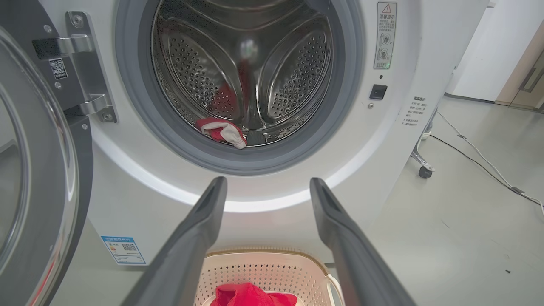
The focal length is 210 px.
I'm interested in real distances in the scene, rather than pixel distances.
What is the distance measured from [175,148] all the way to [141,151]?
54 millimetres

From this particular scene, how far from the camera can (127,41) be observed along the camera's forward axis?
9.18 inches

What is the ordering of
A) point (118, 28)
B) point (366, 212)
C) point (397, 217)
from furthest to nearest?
1. point (397, 217)
2. point (366, 212)
3. point (118, 28)

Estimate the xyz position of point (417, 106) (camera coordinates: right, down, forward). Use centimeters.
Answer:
(20.8, -8.6, 28.7)

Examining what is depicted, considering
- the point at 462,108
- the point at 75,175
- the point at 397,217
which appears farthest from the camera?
the point at 462,108

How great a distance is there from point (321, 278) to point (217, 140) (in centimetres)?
32.5

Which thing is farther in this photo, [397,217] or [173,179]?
[397,217]

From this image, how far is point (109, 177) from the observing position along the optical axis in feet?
1.029

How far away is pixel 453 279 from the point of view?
0.547 m

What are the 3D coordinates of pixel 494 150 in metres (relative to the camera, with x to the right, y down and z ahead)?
(1.512, -0.109, 1.321)

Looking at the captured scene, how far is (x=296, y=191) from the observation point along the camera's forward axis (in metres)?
0.381

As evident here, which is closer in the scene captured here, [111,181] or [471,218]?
[111,181]

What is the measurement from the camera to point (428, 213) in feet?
2.505

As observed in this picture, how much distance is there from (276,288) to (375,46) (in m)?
0.488

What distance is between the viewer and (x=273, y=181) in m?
0.368

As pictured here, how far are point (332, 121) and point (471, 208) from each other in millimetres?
924

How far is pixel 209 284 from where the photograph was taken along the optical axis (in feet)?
1.364

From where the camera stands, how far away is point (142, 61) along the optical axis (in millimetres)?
254

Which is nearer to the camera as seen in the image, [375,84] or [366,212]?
[375,84]

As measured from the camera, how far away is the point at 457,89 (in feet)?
7.616

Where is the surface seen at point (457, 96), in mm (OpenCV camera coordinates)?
(2237, -839, 2375)

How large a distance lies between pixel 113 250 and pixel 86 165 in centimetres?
26.9

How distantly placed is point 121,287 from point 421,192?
107.4 cm
